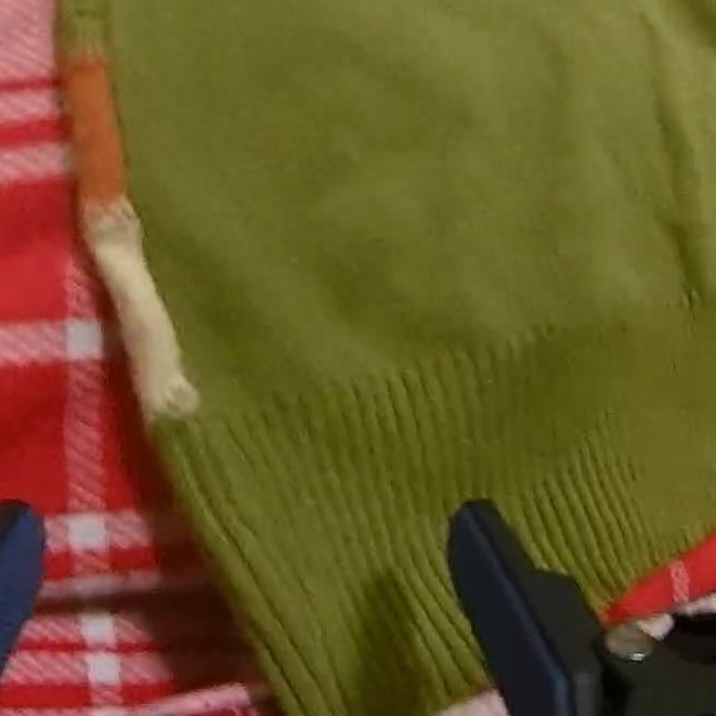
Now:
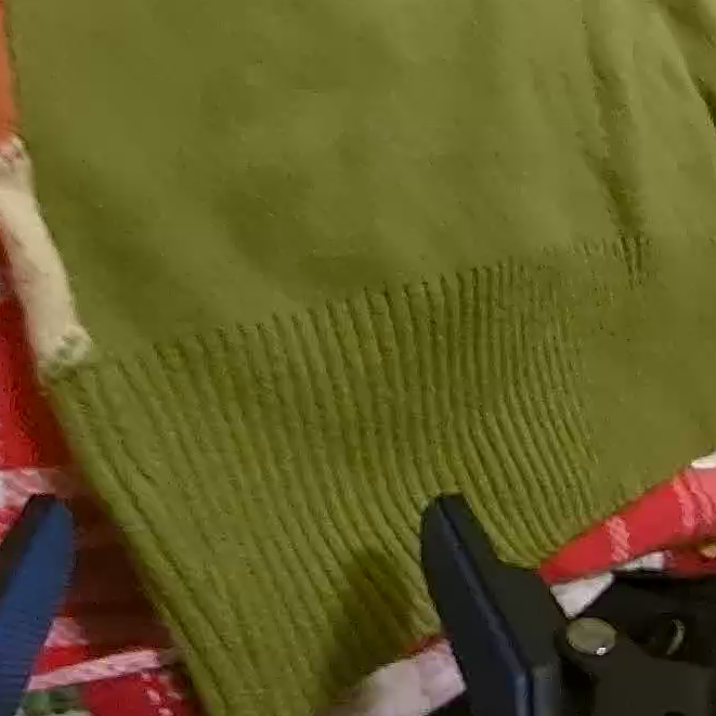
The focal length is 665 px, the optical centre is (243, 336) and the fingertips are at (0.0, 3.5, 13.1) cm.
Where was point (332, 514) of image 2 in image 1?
[415, 560]
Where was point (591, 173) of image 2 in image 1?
[658, 227]
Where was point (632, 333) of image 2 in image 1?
[695, 383]
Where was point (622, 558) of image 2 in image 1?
[682, 600]
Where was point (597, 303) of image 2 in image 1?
[663, 356]
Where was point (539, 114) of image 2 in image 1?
[608, 169]
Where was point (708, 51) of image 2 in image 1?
out of view
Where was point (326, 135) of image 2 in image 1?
[410, 196]
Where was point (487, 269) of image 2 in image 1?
[562, 325]
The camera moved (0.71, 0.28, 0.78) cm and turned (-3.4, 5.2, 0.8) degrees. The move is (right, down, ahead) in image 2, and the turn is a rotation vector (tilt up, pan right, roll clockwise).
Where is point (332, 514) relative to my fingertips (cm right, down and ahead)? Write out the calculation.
In image 1: (415, 560)
Lens distortion: too large to triangulate
Depth by eye: about 12.7 cm
Right of the camera = (x - centre x) * depth / focal length = (332 - 243) * 12.7 / 665 = 1.7 cm
Down from the camera = (y - centre y) * depth / focal length = (514 - 336) * 12.7 / 665 = 3.4 cm
Offset = (right, down, depth) - fingertips = (1.7, 3.4, 12.7) - (0.0, 3.5, 13.1) = (1.7, -0.1, -0.4) cm
Between the fingers? yes
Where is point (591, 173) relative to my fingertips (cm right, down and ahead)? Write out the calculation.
In image 1: (658, 227)
Lens distortion: too large to triangulate
Depth by eye: about 16.8 cm
Right of the camera: about 10.0 cm
Down from the camera: about -4.7 cm
Offset = (right, down, depth) - fingertips = (10.0, -4.7, 16.8) - (0.0, 3.5, 13.1) = (10.0, -8.2, 3.7) cm
Between the fingers? no
